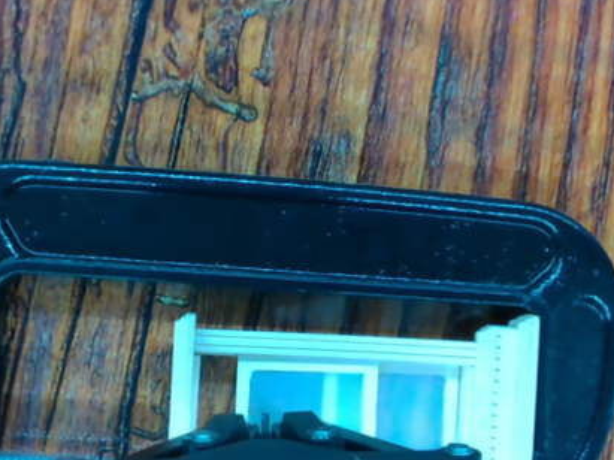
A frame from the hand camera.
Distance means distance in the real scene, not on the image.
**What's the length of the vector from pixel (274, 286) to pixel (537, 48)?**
~0.159 meters

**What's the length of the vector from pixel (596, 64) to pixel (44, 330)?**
~0.269 meters

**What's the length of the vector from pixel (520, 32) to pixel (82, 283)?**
~0.220 meters

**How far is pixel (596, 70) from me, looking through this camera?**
~0.316 meters

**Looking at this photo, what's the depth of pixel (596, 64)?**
~0.316 meters

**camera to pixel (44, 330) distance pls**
~0.275 meters

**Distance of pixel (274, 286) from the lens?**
~0.275 meters

